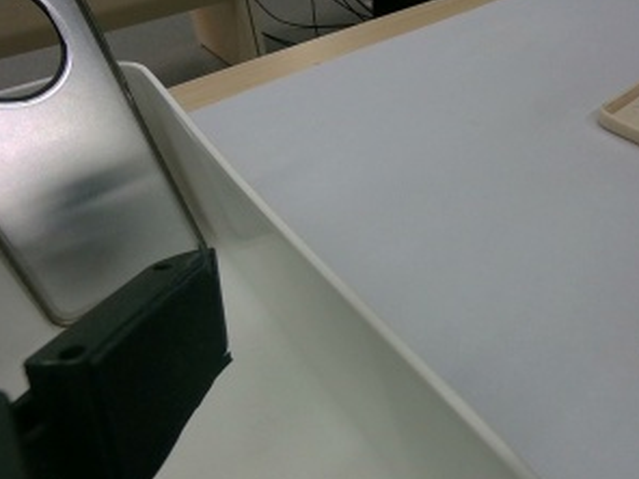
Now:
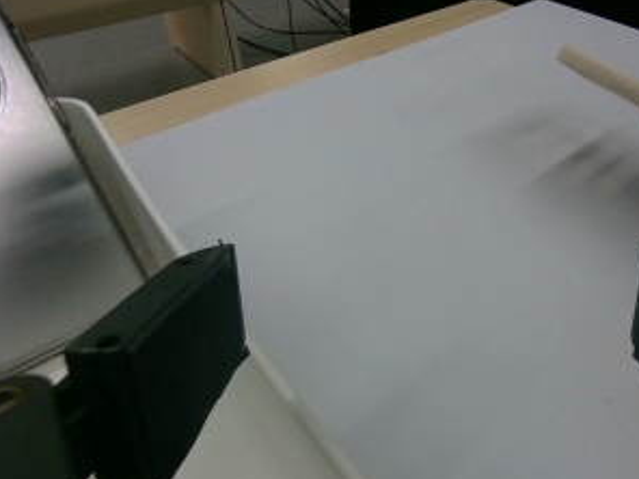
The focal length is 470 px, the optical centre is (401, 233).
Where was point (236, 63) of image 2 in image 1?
[261, 58]
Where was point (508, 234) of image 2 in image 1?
[542, 193]
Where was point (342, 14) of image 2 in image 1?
[365, 5]
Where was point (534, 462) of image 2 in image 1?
[576, 400]
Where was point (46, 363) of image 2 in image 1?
hidden
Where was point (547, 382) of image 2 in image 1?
[586, 328]
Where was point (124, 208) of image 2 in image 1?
[176, 167]
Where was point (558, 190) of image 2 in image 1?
[591, 153]
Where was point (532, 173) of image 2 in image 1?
[564, 138]
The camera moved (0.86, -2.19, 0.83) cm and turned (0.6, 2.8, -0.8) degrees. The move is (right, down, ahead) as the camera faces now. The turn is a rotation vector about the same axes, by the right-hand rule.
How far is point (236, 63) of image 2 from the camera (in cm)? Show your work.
Same point in image 1: (261, 58)
Lens distortion: small
Without the rotation = (261, 58) rotated by (-0.6, -2.8, 0.8) degrees = (239, 59)
Shift in y = 59 − 63 = -4 px, too small to triangulate
Depth ≈ 170.0 cm
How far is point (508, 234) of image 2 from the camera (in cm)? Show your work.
Same point in image 1: (542, 193)
Lens distortion: small
Without the rotation = (542, 193) rotated by (-0.6, -2.8, 0.8) degrees = (518, 200)
Shift in y = 200 − 234 = -34 px
Pixels from centre = 200 − 233 = -33 px
Depth = (focal length × move down − pixels from centre × move ahead) / shift = (470 × (-2.19) − (-33) × 0.83) / (-34) = (-1029.3 − (-27.39)) / (-34) = -1001.91 / (-34) = 29.5 cm
